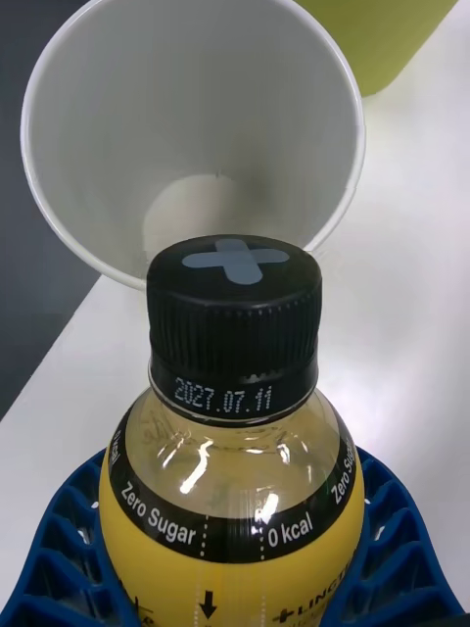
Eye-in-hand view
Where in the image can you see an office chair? not visible
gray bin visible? yes
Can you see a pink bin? no
